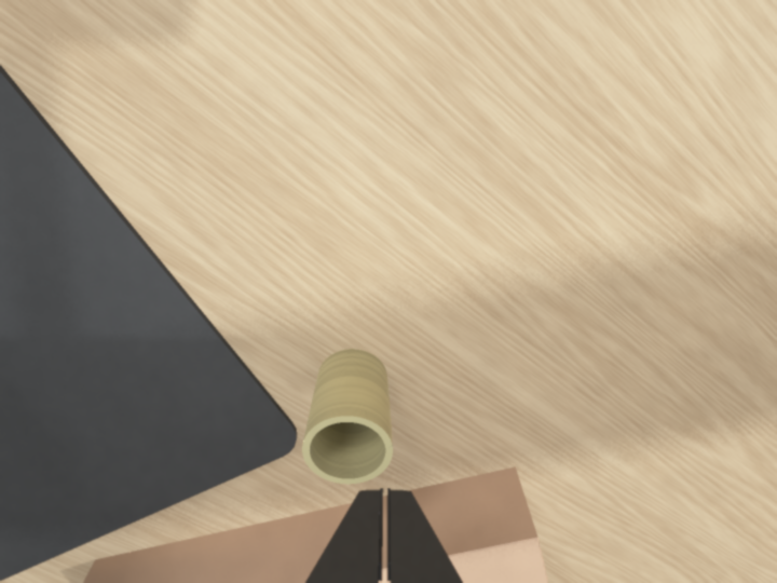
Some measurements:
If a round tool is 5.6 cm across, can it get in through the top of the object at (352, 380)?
no

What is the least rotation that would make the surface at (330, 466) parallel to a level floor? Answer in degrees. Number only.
89

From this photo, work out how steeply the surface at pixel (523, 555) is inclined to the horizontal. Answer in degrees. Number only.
0

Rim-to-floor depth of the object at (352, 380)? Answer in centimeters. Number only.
3.9

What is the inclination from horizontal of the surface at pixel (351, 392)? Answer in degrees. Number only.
89

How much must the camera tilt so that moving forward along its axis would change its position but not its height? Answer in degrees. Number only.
63

